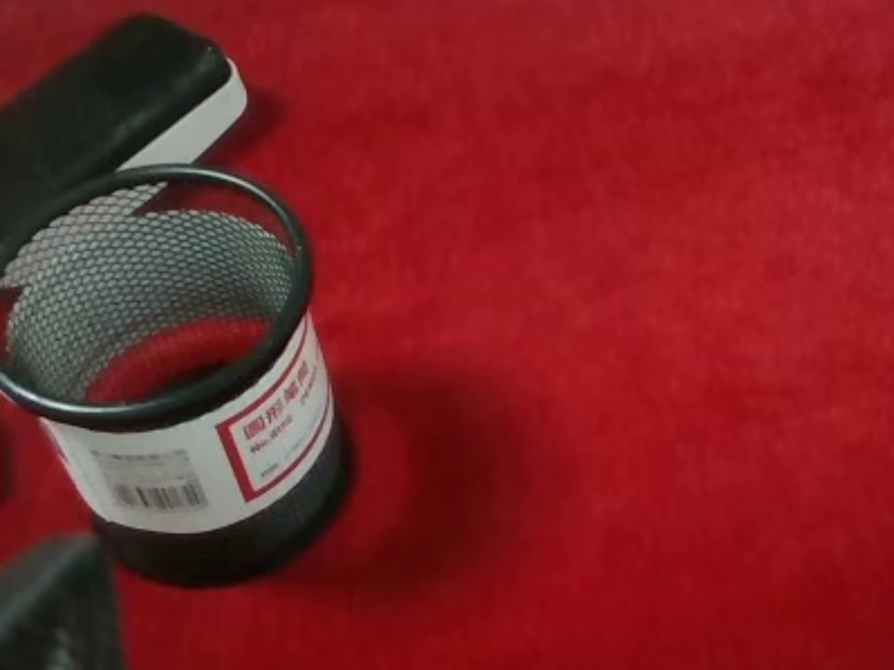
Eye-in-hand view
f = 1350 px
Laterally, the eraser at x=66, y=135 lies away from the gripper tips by 19.4 cm to the left.
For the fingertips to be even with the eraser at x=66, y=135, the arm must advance 38.1 cm.
